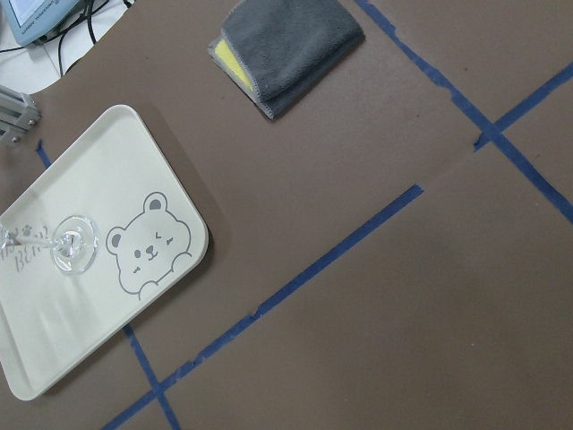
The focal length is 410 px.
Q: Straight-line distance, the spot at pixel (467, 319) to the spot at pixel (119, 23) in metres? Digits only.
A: 0.514
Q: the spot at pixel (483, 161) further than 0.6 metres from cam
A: no
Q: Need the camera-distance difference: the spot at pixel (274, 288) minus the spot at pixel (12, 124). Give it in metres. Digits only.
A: -0.130
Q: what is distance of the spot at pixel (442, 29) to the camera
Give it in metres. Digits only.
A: 0.369
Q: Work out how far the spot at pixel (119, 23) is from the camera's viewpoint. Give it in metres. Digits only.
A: 0.518
